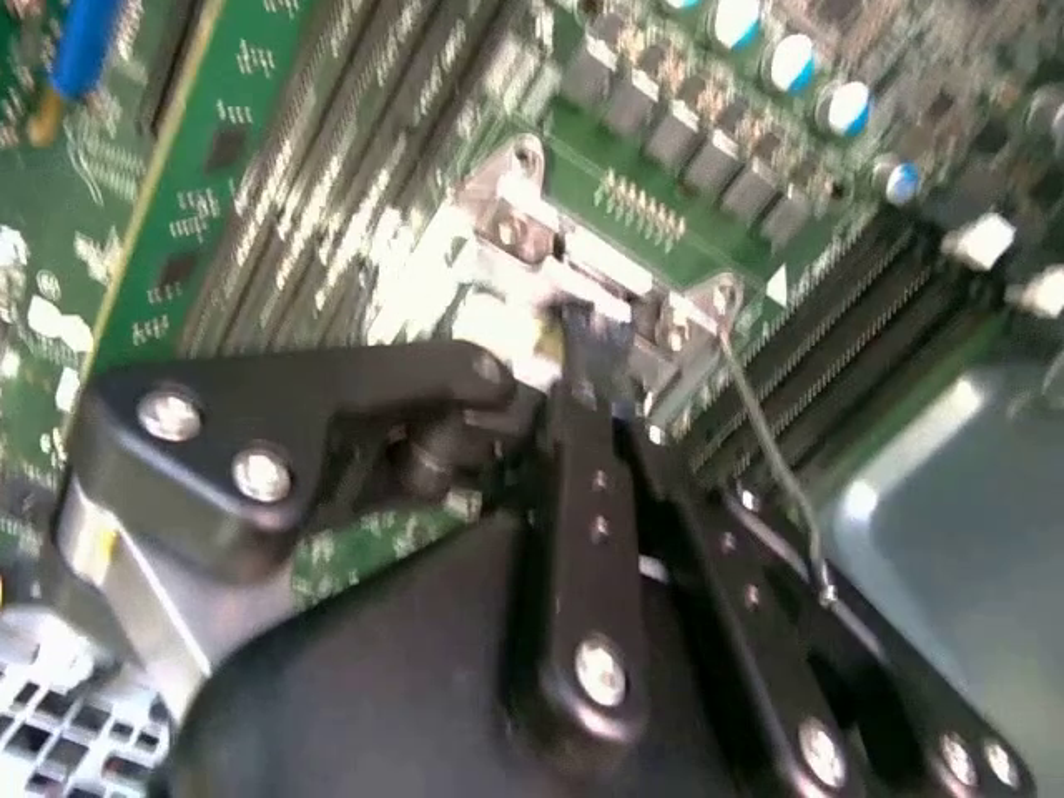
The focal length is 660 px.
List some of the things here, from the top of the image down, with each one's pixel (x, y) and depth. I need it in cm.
1. black memory slot: [394, 32], 12.9 cm
2. black memory slot: [168, 35], 13.2 cm
3. black memory slot: [446, 68], 13.2 cm
4. silver capacitor: [895, 178], 13.4 cm
5. black memory slot: [406, 187], 14.4 cm
6. green circuit board: [117, 226], 15.2 cm
7. white connector: [981, 243], 12.9 cm
8. black memory slot: [865, 260], 14.8 cm
9. black memory slot: [890, 295], 15.2 cm
10. white connector: [1043, 296], 13.5 cm
11. black memory slot: [936, 305], 15.3 cm
12. perforated metal grille: [59, 738], 22.8 cm

